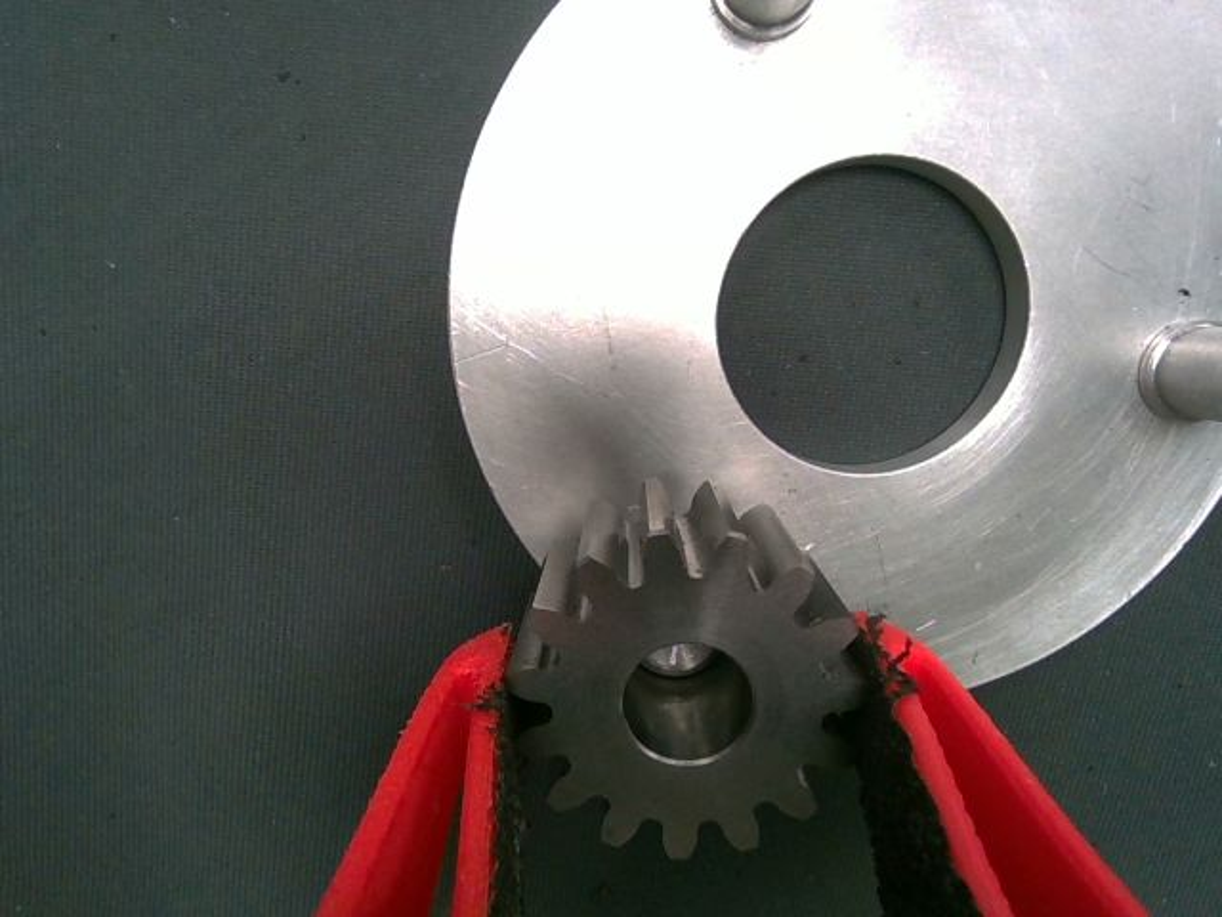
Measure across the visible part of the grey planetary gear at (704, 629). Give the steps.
Real size ≈ 4.3 cm
Edge pixels: (629, 838), (747, 513)
Apparent size = √((747 − 629)² + (838 − 513)²) = 346 px
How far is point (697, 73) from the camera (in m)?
0.109
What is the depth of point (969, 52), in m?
0.109
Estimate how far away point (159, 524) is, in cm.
13.2
